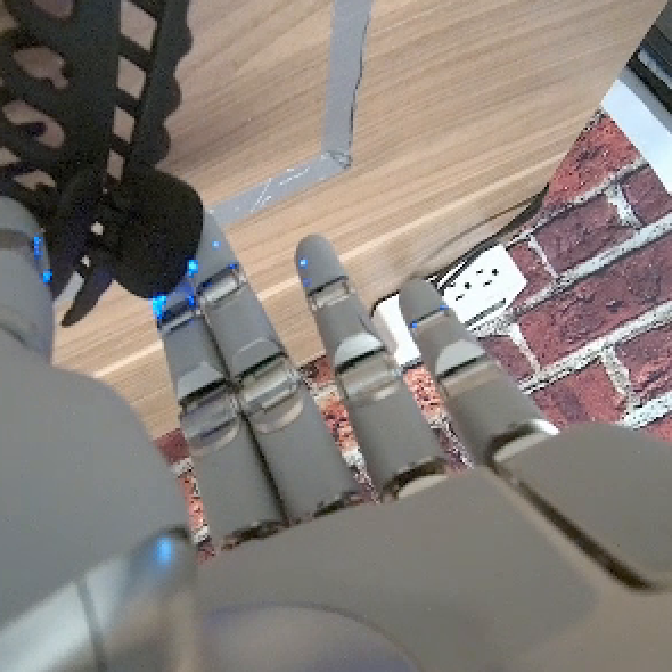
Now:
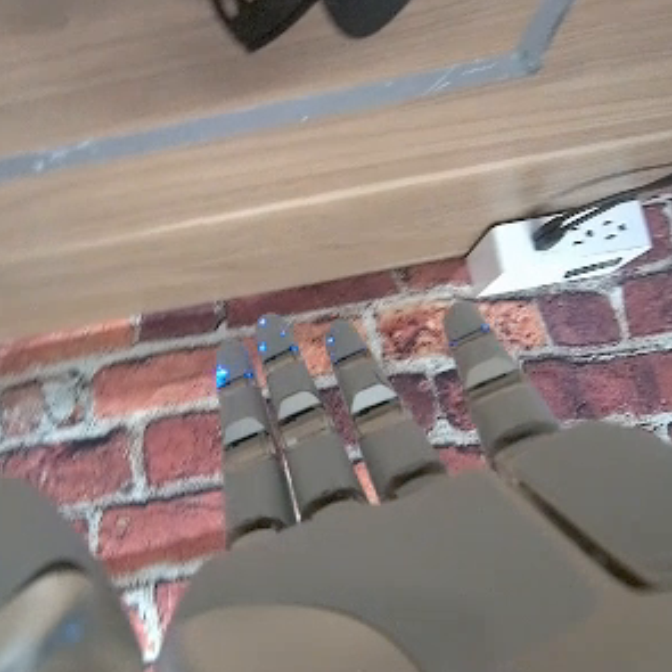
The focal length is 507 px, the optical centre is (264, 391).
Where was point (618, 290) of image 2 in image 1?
[515, 327]
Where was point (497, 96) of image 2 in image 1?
[325, 194]
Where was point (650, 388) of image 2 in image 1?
[576, 410]
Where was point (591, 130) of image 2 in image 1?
[429, 199]
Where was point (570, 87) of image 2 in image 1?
[391, 169]
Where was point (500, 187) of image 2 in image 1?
[370, 268]
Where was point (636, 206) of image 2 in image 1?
[500, 249]
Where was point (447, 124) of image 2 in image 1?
[288, 230]
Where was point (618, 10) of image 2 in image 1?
[403, 94]
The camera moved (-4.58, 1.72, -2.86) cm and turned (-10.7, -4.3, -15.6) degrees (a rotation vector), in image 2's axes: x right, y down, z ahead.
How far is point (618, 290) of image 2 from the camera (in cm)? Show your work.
Same point in image 1: (515, 327)
Lens distortion: small, but non-square pixels can throw off triangulation
Estimated depth ≈ 52.4 cm
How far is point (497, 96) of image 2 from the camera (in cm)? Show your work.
Same point in image 1: (325, 194)
Lens distortion: small, but non-square pixels can throw off triangulation
Estimated depth ≈ 29.8 cm
